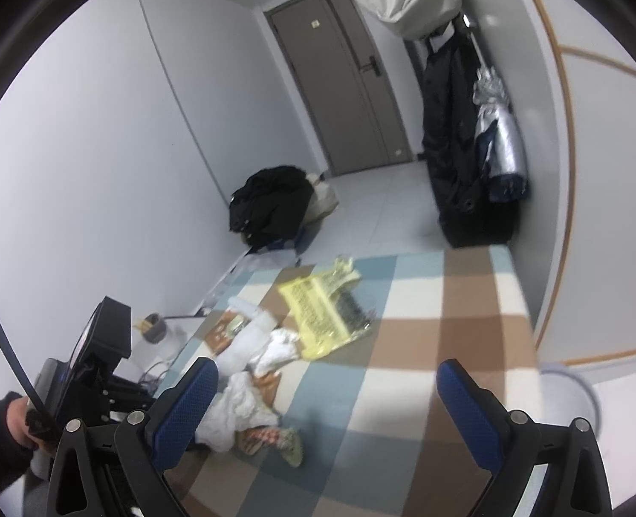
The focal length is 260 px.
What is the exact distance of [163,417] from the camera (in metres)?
0.06

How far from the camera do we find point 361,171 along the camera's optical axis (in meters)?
2.37

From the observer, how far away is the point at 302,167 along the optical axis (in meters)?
2.21

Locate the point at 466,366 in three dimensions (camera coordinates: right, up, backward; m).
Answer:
(0.121, -0.086, -0.176)

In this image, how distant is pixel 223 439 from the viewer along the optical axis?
17.6 cm

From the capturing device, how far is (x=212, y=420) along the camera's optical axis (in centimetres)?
18.3

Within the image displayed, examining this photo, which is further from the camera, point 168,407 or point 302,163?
point 302,163

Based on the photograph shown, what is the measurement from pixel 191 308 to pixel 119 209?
56.9 centimetres

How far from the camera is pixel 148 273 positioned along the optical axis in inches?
37.50

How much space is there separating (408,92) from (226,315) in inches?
89.63

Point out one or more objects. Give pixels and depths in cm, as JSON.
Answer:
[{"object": "black bag", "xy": [271, 202], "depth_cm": 120.0}, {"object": "yellow wrapper", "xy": [318, 313], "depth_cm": 28.0}, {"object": "tissue", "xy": [237, 411], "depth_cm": 19.0}, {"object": "table", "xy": [407, 351], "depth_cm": 21.6}]

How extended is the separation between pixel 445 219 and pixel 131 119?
130.7 centimetres

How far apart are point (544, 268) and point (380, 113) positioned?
2197 mm

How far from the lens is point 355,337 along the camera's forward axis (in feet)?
0.81

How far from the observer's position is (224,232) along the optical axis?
1.36 meters

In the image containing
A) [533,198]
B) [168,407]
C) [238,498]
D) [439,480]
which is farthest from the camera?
[533,198]

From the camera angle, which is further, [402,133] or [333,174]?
[333,174]

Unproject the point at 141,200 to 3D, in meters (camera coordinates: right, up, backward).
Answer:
(-0.767, 0.272, -0.939)
